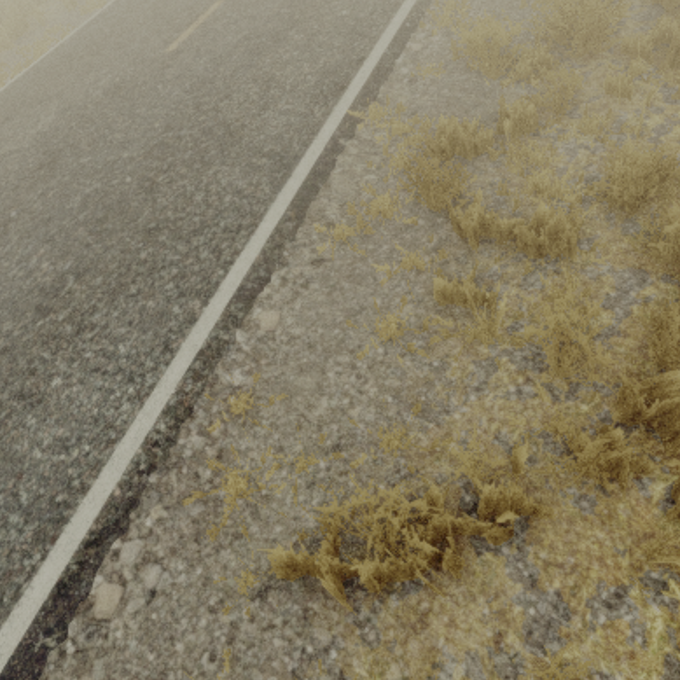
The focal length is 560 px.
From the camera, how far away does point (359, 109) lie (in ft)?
21.0

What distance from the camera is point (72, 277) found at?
5.49m

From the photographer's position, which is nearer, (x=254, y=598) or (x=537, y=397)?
(x=254, y=598)

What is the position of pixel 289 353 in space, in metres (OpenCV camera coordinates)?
(-0.43, 0.09, 4.62)

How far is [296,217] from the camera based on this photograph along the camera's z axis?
551cm

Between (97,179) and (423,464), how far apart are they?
5208mm

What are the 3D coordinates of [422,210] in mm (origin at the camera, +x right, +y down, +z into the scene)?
(774, -1249, 5270)

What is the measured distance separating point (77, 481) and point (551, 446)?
10.9ft

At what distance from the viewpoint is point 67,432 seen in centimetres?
440

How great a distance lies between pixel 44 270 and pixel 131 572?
3.36 m

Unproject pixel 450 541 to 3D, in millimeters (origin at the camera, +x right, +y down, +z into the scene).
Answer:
(578, 1052, 3189)

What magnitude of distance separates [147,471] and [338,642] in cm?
178

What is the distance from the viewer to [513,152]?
5.30 metres

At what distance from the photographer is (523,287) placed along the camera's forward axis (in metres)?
4.49

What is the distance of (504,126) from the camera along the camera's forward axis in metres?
5.20

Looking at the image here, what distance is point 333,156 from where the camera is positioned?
5988 mm

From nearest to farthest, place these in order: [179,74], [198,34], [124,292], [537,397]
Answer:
[537,397]
[124,292]
[179,74]
[198,34]

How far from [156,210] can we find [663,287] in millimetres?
4774

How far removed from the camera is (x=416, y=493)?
3.75 meters

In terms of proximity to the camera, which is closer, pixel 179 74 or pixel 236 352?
pixel 236 352

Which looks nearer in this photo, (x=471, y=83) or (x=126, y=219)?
(x=126, y=219)

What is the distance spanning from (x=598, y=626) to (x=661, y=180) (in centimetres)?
337

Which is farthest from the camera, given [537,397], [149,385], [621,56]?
[621,56]
